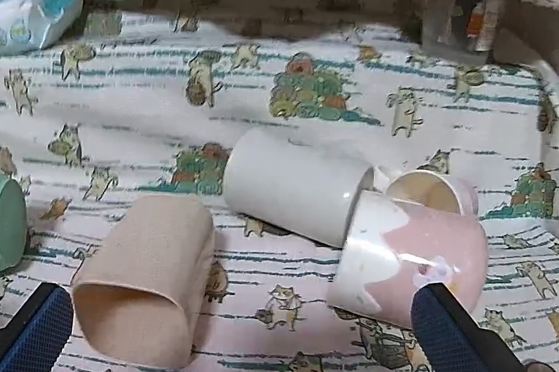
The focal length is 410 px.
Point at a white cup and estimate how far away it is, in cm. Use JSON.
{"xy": [294, 188], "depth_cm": 32.6}
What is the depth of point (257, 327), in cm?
26.2
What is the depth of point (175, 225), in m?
0.26
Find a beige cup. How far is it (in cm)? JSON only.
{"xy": [148, 274], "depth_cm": 21.4}
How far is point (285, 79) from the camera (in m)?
0.37
